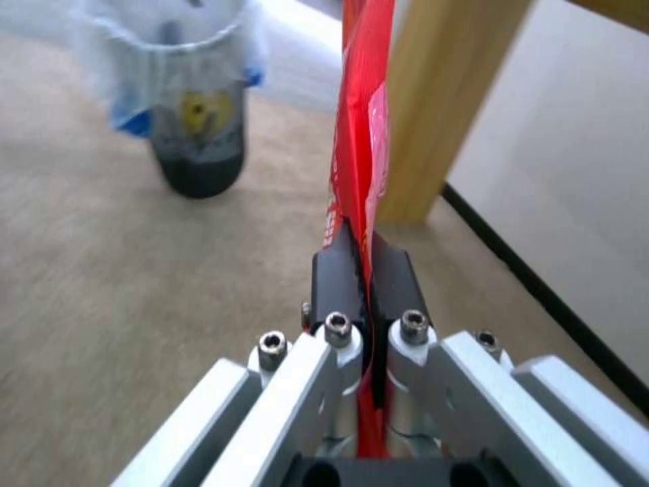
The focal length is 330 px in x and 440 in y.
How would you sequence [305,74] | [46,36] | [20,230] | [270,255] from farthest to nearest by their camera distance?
[305,74]
[46,36]
[270,255]
[20,230]

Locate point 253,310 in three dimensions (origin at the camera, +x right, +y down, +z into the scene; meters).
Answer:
(-0.133, 0.093, 0.601)

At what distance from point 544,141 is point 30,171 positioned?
134.6cm

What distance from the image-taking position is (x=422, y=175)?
106.8cm

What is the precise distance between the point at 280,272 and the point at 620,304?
0.969 metres

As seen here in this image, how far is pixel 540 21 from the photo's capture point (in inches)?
41.75

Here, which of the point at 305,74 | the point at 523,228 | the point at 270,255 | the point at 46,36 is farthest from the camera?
the point at 305,74

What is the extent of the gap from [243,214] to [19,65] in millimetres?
574

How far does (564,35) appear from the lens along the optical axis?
3.316ft

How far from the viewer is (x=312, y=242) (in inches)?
31.49

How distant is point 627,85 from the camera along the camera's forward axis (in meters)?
0.900

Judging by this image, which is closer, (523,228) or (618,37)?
(618,37)

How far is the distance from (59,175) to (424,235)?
93.1 centimetres

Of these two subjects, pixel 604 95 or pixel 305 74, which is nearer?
pixel 604 95

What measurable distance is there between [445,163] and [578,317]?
525mm

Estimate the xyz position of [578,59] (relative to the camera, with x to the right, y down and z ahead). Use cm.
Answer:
(76.3, -41.8, 98.6)

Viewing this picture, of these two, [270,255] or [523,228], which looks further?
[523,228]

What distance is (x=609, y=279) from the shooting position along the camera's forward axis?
0.944 meters

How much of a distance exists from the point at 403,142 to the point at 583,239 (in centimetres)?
60.3

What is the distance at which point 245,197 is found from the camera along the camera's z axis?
790mm

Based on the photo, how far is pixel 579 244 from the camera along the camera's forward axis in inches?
39.26

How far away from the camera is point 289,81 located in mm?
1664

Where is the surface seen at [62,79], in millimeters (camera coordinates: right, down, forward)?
(-634, -294, 777)
